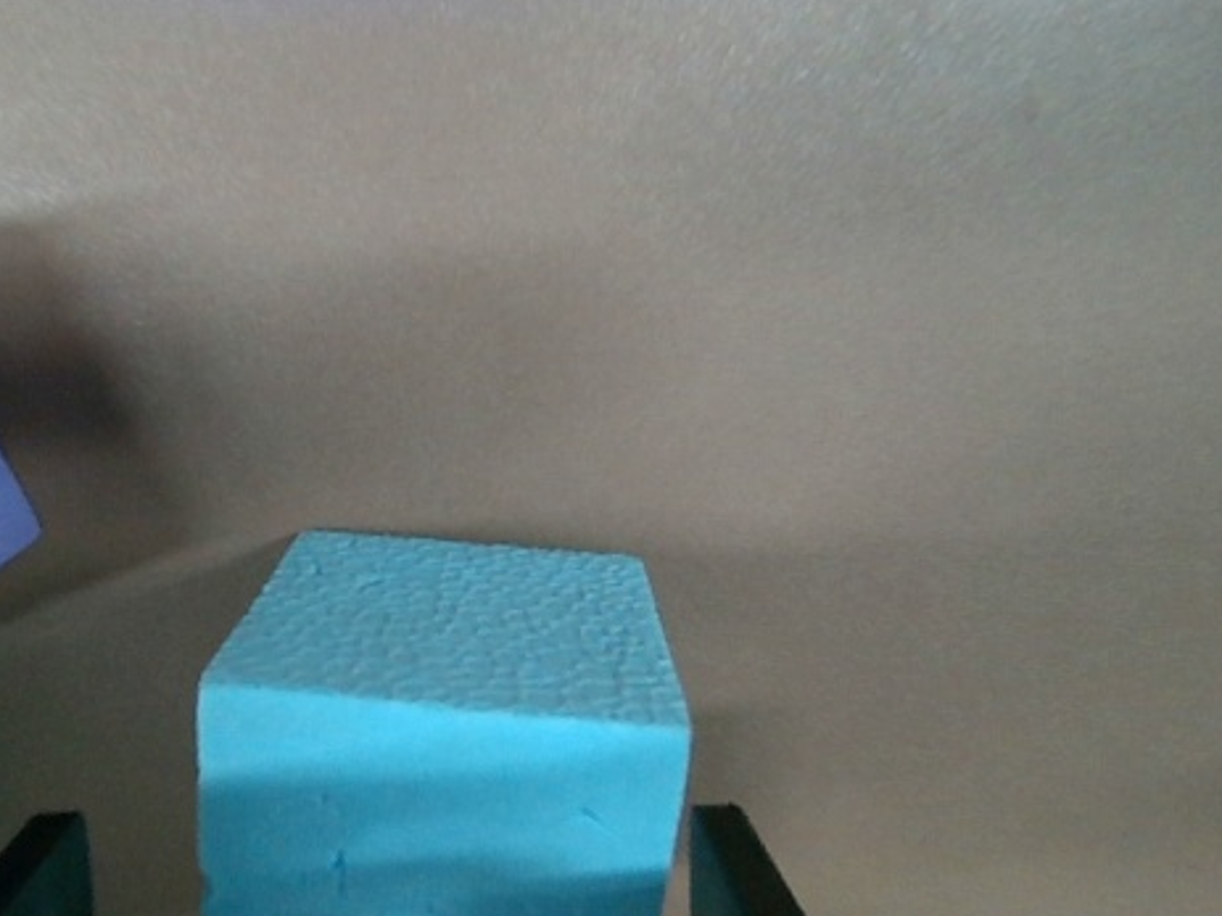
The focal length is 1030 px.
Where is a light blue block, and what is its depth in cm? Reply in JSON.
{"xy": [444, 724], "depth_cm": 11.9}
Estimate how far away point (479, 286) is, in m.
0.163
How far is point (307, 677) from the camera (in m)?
0.124
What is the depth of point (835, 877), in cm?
18.6
